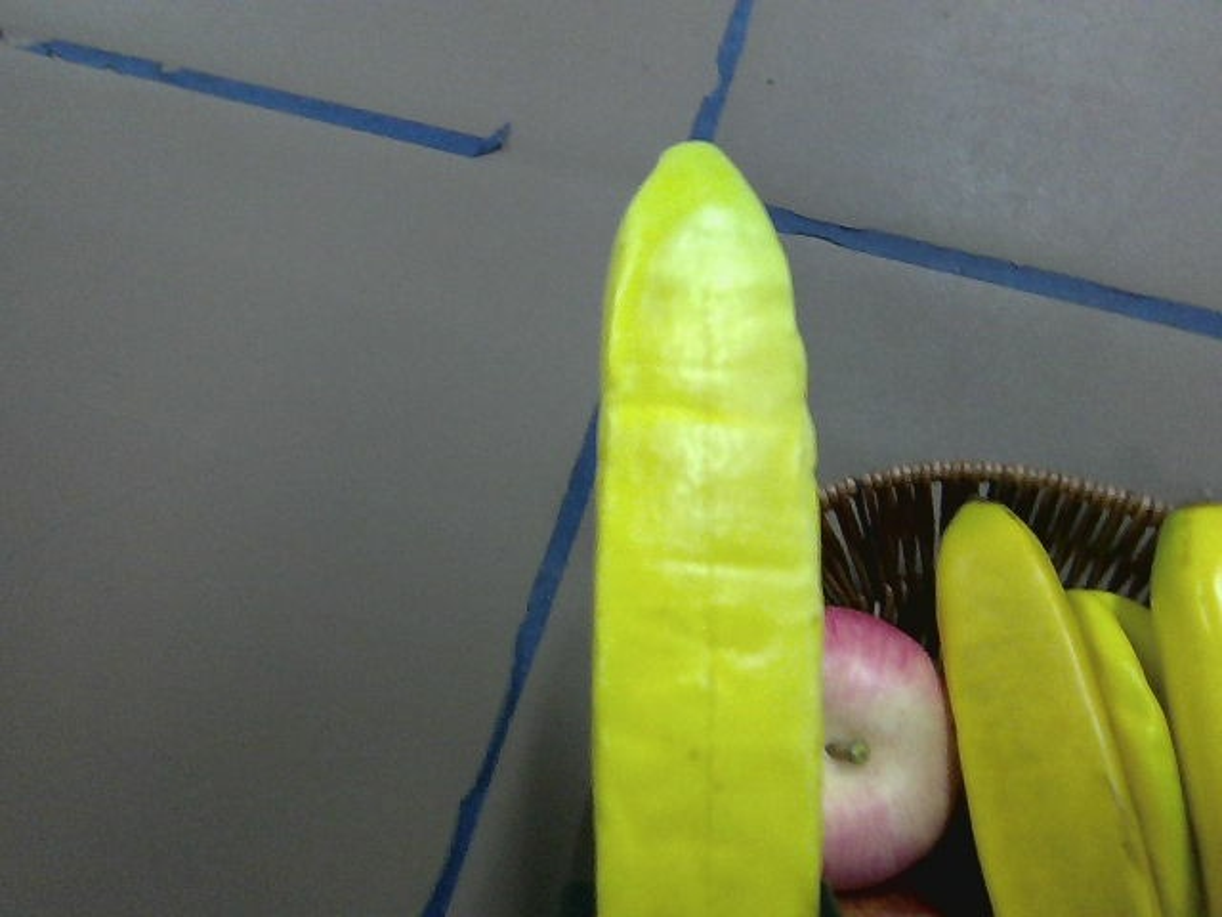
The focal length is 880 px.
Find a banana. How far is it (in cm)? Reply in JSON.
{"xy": [707, 535], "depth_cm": 10.6}
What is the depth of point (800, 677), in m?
0.105
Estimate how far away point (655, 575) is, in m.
0.106
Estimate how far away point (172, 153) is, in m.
0.453
